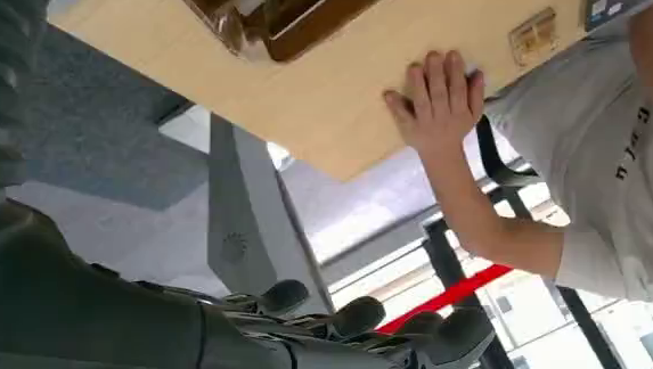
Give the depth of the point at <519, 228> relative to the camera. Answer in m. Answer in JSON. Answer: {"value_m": 0.768}
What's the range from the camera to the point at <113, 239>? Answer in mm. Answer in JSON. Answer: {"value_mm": 2258}
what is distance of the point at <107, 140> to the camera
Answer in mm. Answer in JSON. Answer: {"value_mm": 1675}
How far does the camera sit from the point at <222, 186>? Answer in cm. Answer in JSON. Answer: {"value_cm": 153.6}
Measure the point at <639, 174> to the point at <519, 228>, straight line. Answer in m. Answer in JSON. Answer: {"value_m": 0.211}
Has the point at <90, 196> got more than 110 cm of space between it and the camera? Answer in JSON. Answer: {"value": true}
